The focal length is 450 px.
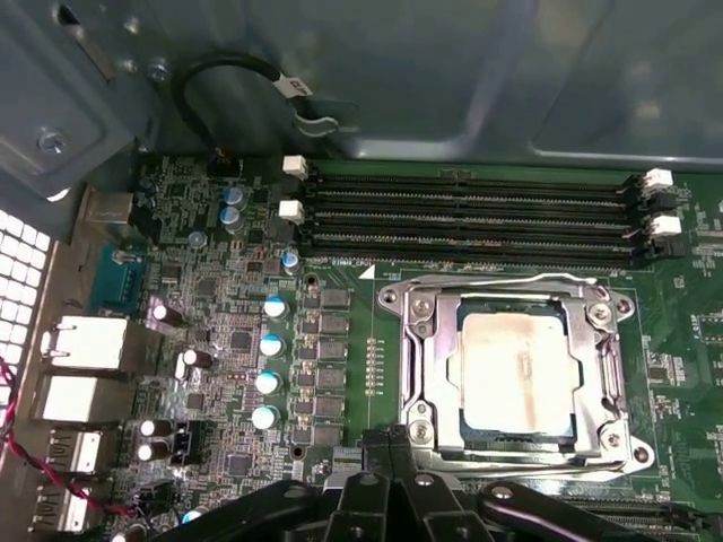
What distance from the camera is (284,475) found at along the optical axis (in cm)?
16.2

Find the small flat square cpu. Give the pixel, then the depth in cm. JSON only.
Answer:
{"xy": [519, 374], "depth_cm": 16.5}

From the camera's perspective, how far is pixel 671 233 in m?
0.171

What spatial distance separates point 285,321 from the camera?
0.178m

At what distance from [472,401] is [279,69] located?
0.447 ft

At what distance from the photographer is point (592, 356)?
168 mm

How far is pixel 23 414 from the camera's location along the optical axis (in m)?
0.138

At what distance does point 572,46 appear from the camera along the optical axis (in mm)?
138

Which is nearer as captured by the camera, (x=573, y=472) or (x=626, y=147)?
(x=573, y=472)

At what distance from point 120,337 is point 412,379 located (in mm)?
103

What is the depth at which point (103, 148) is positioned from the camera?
0.142 metres

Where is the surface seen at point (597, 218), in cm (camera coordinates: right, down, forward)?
(10.0, -2.4, 18.7)

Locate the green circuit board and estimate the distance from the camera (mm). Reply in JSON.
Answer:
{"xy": [340, 294], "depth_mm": 177}

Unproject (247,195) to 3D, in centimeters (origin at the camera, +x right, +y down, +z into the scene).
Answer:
(-4.8, -3.5, 19.5)

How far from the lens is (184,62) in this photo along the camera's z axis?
14.8cm

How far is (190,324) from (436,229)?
0.107m

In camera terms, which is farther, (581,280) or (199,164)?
(199,164)

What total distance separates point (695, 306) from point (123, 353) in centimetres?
21.8

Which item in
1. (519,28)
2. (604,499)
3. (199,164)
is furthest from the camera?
(199,164)
